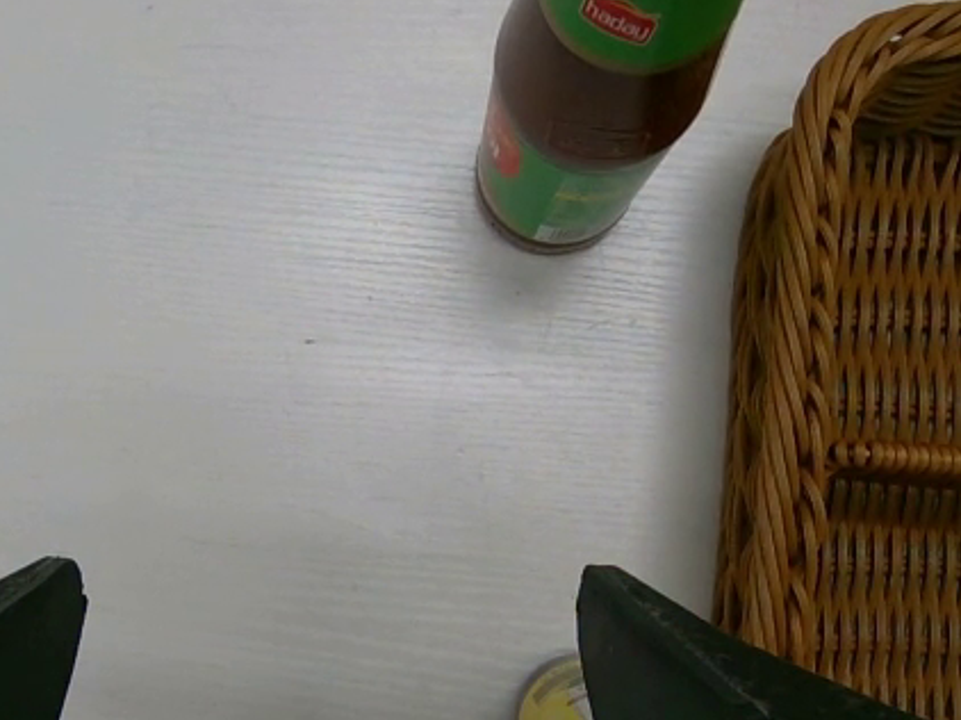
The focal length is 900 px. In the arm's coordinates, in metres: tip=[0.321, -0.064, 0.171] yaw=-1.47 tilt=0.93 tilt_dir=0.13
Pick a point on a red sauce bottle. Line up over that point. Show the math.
Red sauce bottle: at (618, 19)
Where the gripper would land: (361, 549)
Error right in the picture ≈ 0.054 m
Error up in the picture ≈ 0.104 m
Picture right, in the arm's axes = (cos(yaw), sin(yaw)) = (cos(-1.47), sin(-1.47)) = (0.101, -0.995)
Picture up, in the arm's axes = (-sin(yaw), cos(yaw)) = (0.995, 0.101)
Move = error right × picture right + error up × picture up = 0.054 × (0.101, -0.995) + 0.104 × (0.995, 0.101) = (0.109, -0.043) m
Goal = tip + move = (0.321, -0.064) + (0.109, -0.043) = (0.430, -0.107) m
Length of the move = √(0.109² + (-0.043)²) = 0.117 m
Lined up before moving (within 0.02 m)? 0.117 ≥ 0.02, so no
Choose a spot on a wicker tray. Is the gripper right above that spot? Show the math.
Wicker tray: at (912, 547)
Where the gripper would land: (361, 549)
Error right in the picture ≈ 0.180 m
Error up in the picture ≈ 0.001 m
Picture right, in the arm's axes = (cos(yaw), sin(yaw)) = (cos(-1.47), sin(-1.47)) = (0.101, -0.995)
Picture up, in the arm's axes = (-sin(yaw), cos(yaw)) = (0.995, 0.101)
Move = error right × picture right + error up × picture up = 0.180 × (0.101, -0.995) + 0.001 × (0.995, 0.101) = (0.019, -0.179) m
Goal = tip + move = (0.321, -0.064) + (0.019, -0.179) = (0.340, -0.243) m
Length of the move = √(0.019² + (-0.179)²) = 0.180 m
Lined up (within 0.02 m)? 0.180 ≥ 0.02, so no
